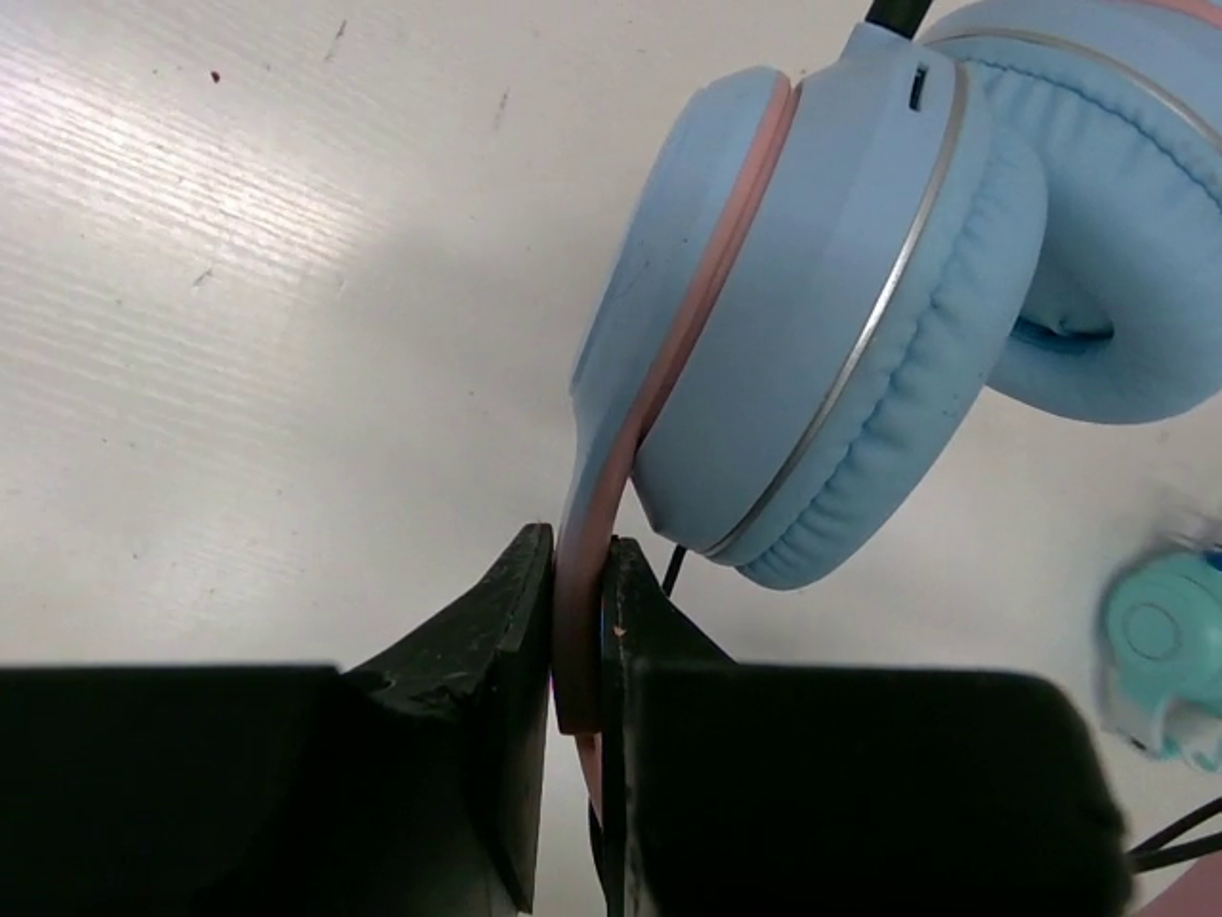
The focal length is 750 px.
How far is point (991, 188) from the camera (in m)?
0.095
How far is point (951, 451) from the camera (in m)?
0.410
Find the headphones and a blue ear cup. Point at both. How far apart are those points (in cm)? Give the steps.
Headphones: at (978, 205), depth: about 9.4 cm
Blue ear cup: at (863, 316), depth: about 9.3 cm
Difference across the image: about 2.1 cm
Depth difference = 9.4 - 9.3 = 0.1 cm
Distance = sqrt(difference across the image^2 + depth difference^2) = sqrt(2.1^2 + 0.1^2) = 2.1 cm
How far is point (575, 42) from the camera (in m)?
0.303
